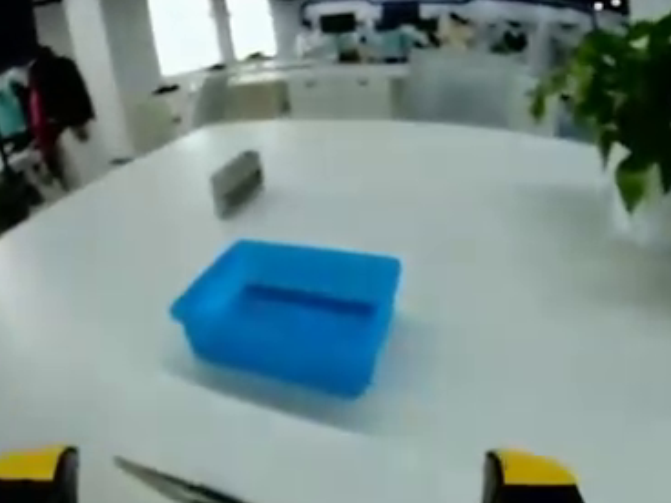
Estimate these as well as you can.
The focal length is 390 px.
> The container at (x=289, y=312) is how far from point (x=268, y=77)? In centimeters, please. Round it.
309
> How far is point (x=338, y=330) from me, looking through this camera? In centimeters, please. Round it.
34
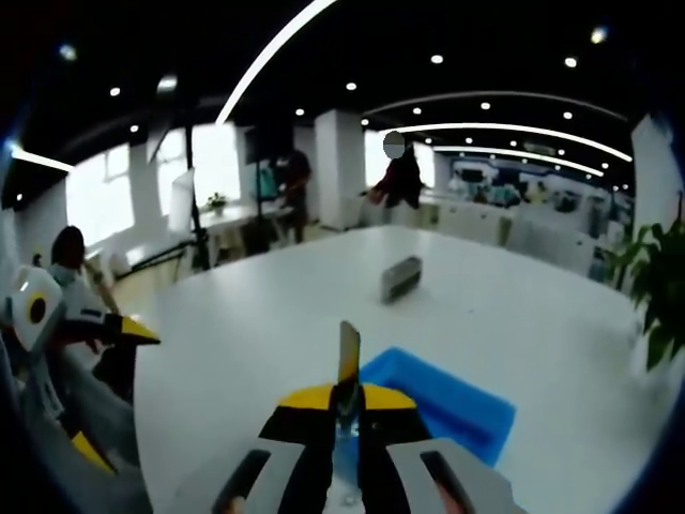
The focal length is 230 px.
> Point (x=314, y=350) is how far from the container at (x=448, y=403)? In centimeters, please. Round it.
21
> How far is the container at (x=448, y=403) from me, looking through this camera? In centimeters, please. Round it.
21
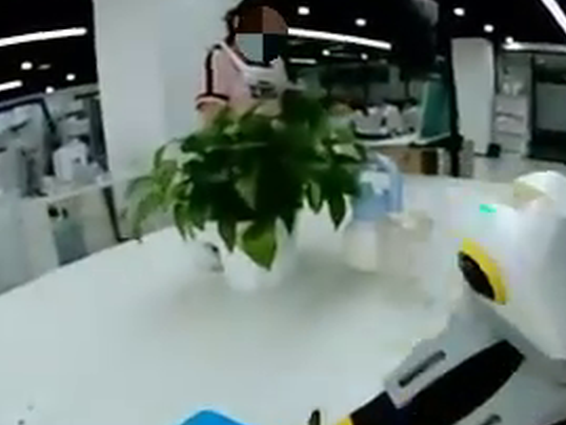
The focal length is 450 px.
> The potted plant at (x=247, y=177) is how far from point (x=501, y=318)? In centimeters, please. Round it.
50
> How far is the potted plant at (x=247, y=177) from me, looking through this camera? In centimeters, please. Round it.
62
